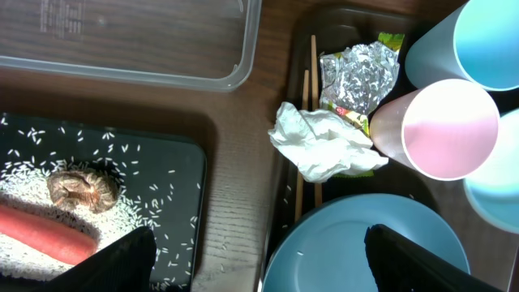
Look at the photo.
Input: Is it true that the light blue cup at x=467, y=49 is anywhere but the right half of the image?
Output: No
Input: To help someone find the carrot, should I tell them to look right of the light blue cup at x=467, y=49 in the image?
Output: No
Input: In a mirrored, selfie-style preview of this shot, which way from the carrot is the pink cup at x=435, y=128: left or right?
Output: Left
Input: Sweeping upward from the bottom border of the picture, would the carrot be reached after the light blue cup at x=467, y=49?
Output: No
